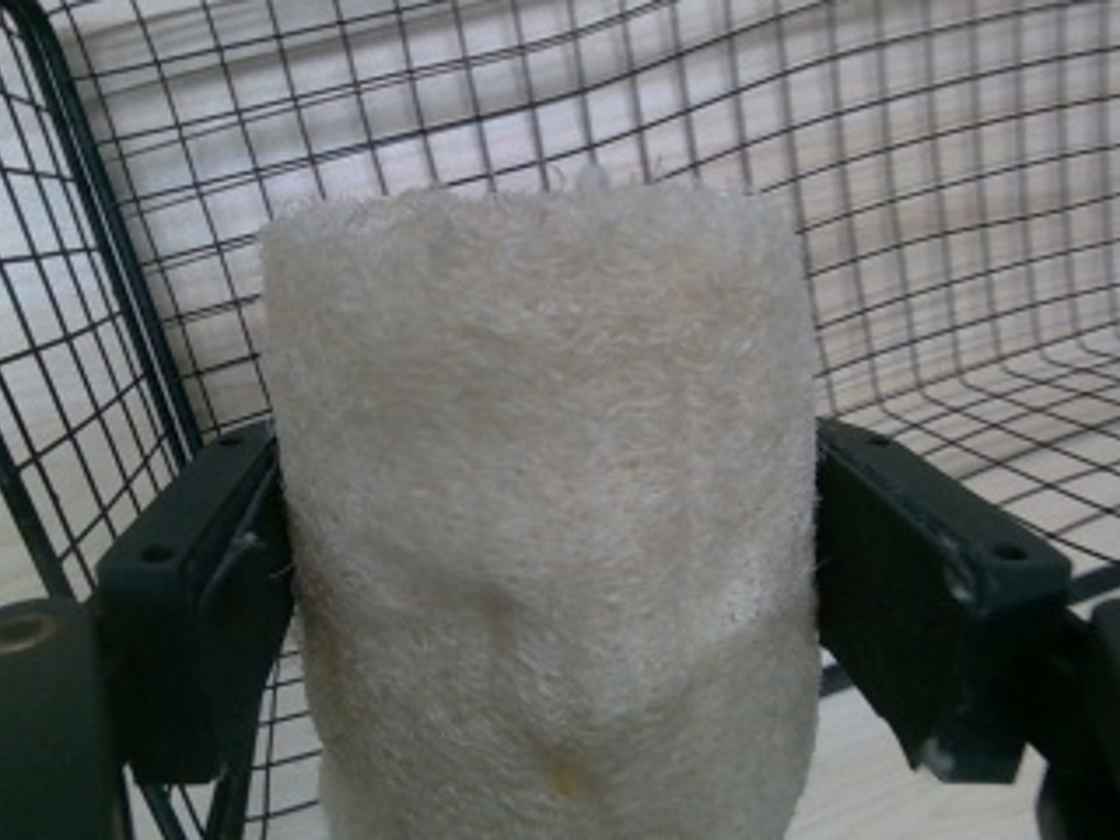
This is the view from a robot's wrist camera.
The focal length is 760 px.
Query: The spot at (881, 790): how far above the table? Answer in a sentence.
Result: The spot at (881, 790) is 0.000 meters above the table.
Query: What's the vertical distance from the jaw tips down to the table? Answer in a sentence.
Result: The tool tip's height over the table is 0.077 meters.
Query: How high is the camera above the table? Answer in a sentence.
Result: The camera is 0.181 meters above the table.
